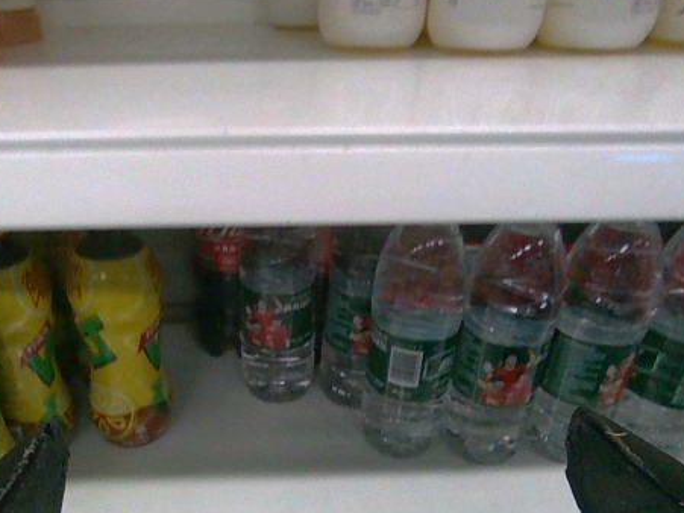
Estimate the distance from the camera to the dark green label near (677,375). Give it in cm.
42 centimetres
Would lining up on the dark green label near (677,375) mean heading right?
yes
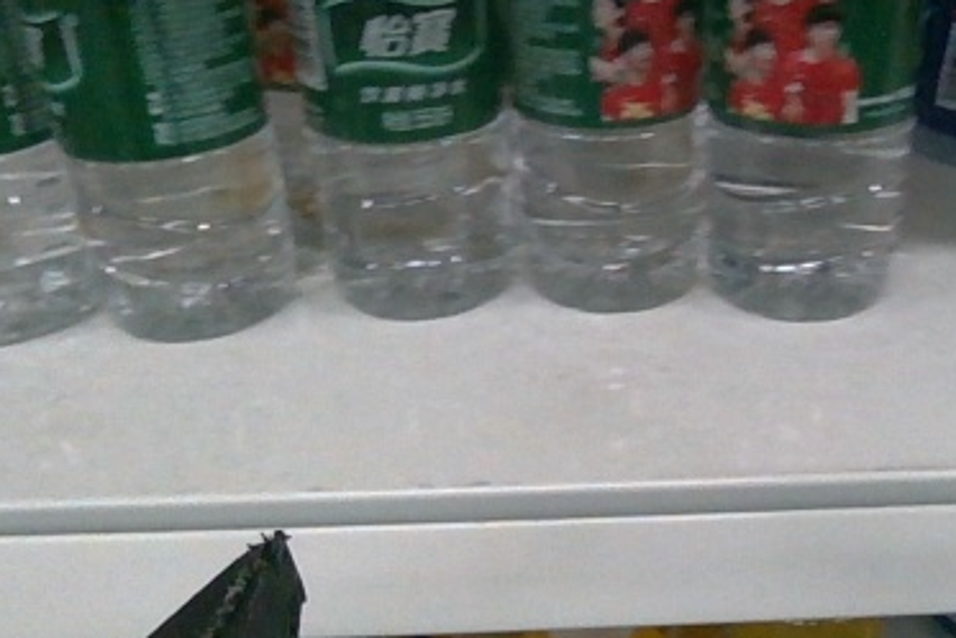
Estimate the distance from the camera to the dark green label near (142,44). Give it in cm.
27 centimetres
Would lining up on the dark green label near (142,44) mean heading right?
no
